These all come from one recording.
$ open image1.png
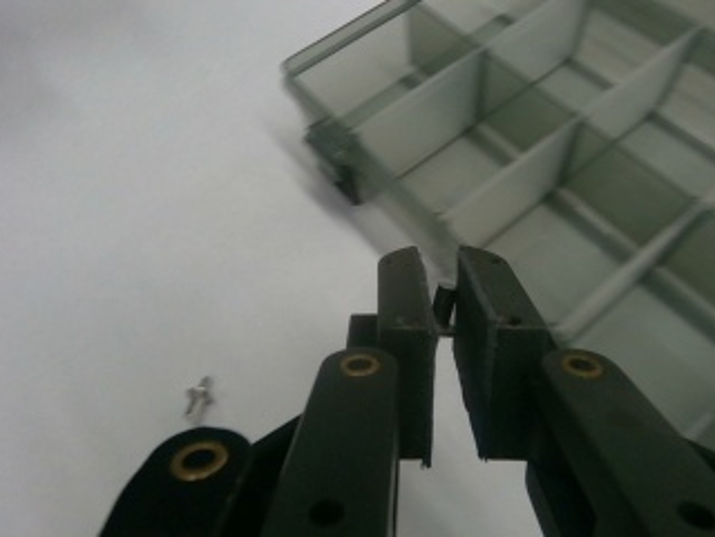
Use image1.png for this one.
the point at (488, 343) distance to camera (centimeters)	7.6
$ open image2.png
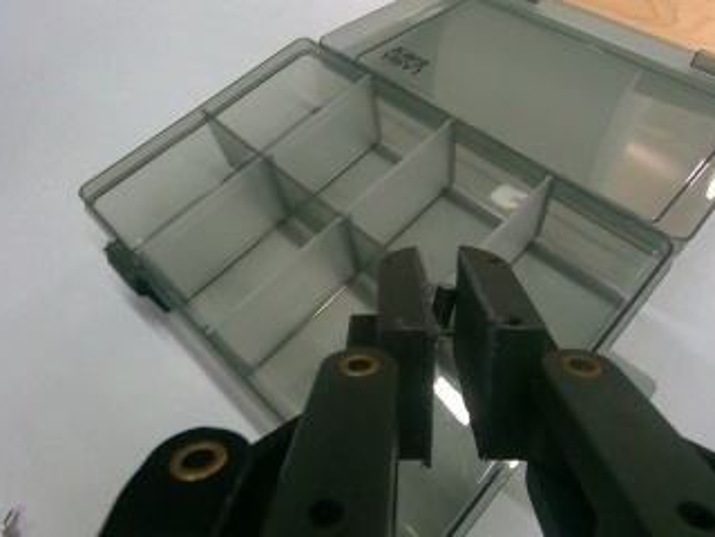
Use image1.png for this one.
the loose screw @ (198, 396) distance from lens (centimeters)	18.2
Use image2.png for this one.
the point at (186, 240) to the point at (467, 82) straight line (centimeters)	17.1
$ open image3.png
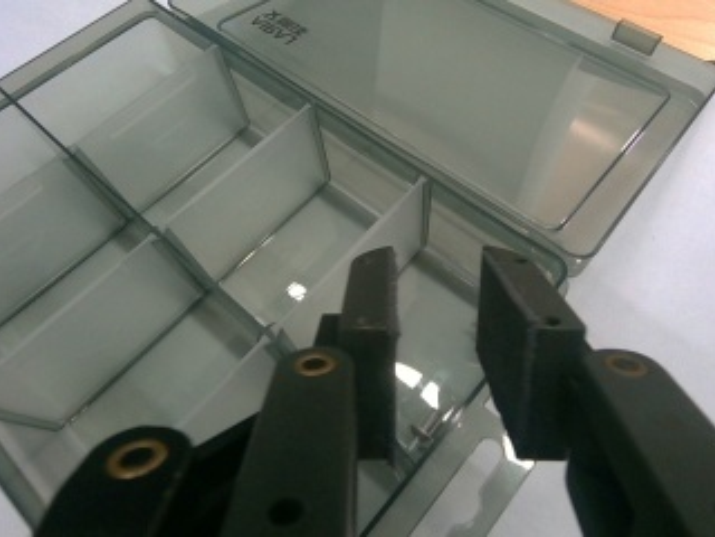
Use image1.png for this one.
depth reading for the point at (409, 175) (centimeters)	21.0
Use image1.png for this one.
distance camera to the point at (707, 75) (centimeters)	18.1
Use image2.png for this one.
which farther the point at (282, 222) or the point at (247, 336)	point at (282, 222)
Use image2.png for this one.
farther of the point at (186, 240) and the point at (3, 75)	point at (3, 75)
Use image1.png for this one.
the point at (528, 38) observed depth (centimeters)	19.7
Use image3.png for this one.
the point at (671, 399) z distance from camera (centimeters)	5.9
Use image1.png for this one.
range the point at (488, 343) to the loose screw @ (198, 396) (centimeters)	13.7
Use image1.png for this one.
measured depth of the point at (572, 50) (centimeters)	22.1
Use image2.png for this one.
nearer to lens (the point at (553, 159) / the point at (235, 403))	point at (235, 403)
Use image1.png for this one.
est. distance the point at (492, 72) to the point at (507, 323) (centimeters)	14.2
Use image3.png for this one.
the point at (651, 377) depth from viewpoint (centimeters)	6.3
